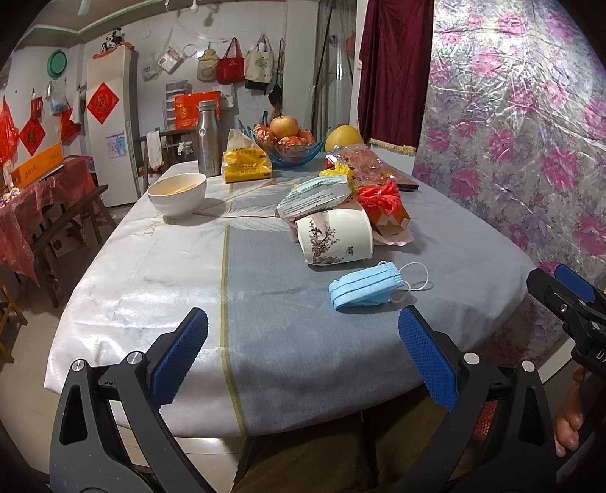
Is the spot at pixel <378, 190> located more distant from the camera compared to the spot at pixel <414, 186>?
no
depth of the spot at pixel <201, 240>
0.325m
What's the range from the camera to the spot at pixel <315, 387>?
0.174m
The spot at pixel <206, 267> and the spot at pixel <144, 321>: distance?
0.107m
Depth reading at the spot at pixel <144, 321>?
0.193m
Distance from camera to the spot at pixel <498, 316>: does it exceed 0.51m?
no
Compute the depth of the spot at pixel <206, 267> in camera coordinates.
0.275m
